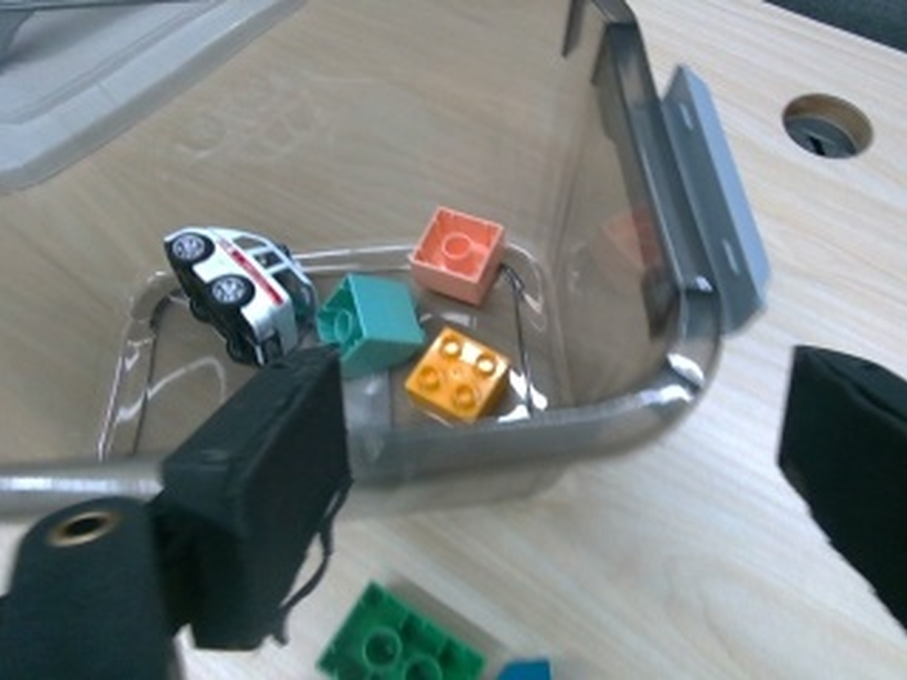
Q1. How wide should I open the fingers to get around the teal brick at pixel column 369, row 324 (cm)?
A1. ~4.3 centimeters

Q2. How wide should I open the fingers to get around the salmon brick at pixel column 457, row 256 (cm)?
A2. ~3.6 centimeters

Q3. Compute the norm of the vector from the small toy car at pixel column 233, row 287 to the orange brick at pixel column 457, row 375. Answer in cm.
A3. ~9.3 centimeters

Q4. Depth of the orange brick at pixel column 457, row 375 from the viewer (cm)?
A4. ~24.5 centimeters

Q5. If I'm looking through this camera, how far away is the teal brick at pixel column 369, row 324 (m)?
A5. ~0.246 meters

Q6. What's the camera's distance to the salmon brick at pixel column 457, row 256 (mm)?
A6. ~266 millimeters

